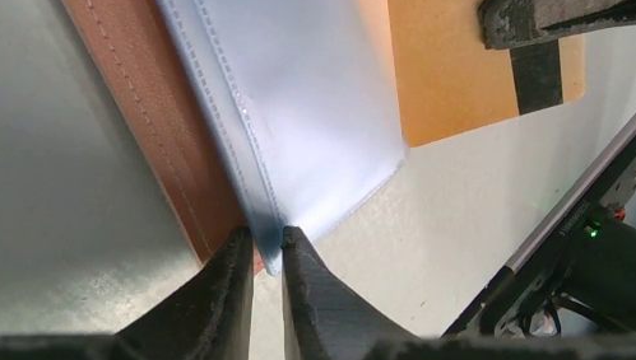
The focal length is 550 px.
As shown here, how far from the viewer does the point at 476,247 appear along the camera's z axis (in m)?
0.295

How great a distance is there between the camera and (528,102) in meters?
0.166

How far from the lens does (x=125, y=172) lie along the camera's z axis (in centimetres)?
11.7

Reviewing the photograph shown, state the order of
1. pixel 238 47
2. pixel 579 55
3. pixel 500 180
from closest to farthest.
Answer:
pixel 238 47, pixel 579 55, pixel 500 180

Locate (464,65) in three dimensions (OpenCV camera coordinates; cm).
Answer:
(4.0, -3.2, 15.6)

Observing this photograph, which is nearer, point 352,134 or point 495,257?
point 352,134

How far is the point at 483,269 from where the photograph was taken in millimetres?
321

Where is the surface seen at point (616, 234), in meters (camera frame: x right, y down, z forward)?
(0.195, 0.036, 0.378)

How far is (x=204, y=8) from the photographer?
0.103 m

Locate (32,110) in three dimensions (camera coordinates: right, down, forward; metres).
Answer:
(-0.052, -0.013, 0.096)

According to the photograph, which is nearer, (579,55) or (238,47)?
(238,47)

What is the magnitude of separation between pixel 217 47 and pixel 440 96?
0.255 ft

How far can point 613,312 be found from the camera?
36.8 cm

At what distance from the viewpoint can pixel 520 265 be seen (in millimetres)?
361

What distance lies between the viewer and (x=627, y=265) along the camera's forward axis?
36.5 cm

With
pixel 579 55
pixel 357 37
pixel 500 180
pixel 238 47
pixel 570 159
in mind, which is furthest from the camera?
pixel 570 159

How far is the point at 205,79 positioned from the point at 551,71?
0.103 meters

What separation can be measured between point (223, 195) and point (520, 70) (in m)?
0.091

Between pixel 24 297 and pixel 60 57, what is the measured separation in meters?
0.053

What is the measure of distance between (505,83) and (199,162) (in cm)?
9.2

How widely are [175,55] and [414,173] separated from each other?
0.125 metres

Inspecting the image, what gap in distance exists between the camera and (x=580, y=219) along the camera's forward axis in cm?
38.4
